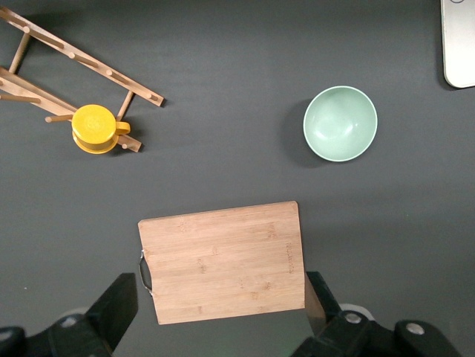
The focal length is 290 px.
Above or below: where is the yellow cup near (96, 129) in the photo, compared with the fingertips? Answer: In the photo, the yellow cup near (96, 129) is above the fingertips.
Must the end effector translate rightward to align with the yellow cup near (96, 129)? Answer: No.
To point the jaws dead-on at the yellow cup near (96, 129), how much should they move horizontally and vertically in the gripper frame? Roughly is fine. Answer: Move 0.22 m left and 0.12 m up.
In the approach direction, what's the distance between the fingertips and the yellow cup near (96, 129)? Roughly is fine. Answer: Estimated 0.32 m.
